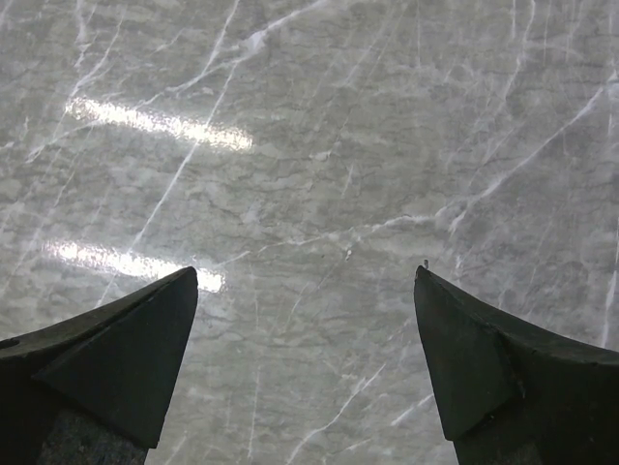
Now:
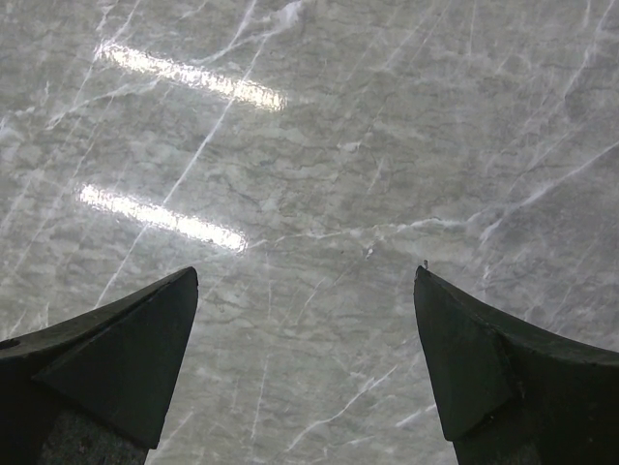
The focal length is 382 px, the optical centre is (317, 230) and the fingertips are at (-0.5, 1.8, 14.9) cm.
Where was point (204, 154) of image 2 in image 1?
[184, 174]
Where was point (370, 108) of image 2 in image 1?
[337, 119]
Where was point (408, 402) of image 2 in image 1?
[401, 399]
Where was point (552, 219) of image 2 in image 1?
[510, 207]
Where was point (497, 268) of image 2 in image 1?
[468, 257]
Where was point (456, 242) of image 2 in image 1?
[428, 236]
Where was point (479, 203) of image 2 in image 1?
[444, 198]
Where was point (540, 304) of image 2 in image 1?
[510, 287]
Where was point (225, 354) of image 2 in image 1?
[216, 370]
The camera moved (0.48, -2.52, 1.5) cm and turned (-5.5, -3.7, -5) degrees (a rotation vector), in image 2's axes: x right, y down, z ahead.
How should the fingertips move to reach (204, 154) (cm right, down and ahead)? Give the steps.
Match in image 1: (184, 174)
Lens distortion: small
Without the rotation = (184, 174) rotated by (5.5, 3.7, 5) degrees = (216, 127)
Shift in y = 127 - 154 = -27 px
Pixels from centre = 127 - 230 = -103 px
Depth = (focal length × move down - pixels from centre × move ahead) / shift = (382 × (-2.52) - (-103) × 1.5) / (-27) = (-962.64 - (-154.5)) / (-27) = -808.14 / (-27) = 29.9 cm
Right of the camera = (x - centre x) × depth / focal length = (204 - 317) × 29.9 / 382 = -8.8 cm
Down from the camera = (y - centre y) × depth / focal length = (154 - 230) × 29.9 / 382 = -5.9 cm
From the fingertips = (right, down, depth) - fingertips = (-8.8, -5.9, 29.9) - (-0.5, 1.8, 14.9) = (-8.3, -7.7, 15.0) cm
If I closed now, would that point be between the fingertips? no
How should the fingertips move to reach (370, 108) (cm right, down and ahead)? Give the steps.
Match in image 1: (337, 119)
Lens distortion: small
Without the rotation = (337, 119) rotated by (5.5, 3.7, 5) degrees = (375, 81)
Shift in y = 81 - 108 = -27 px
Pixels from centre = 81 - 230 = -149 px
Depth = (focal length × move down - pixels from centre × move ahead) / shift = (382 × (-2.52) - (-149) × 1.5) / (-27) = (-962.64 - (-223.5)) / (-27) = -739.14 / (-27) = 27.4 cm
Right of the camera = (x - centre x) × depth / focal length = (370 - 317) × 27.4 / 382 = 3.8 cm
Down from the camera = (y - centre y) × depth / focal length = (108 - 230) × 27.4 / 382 = -8.8 cm
From the fingertips = (right, down, depth) - fingertips = (3.8, -8.8, 27.4) - (-0.5, 1.8, 14.9) = (4.3, -10.6, 12.5) cm
If I closed now, would that point be between the fingertips? no
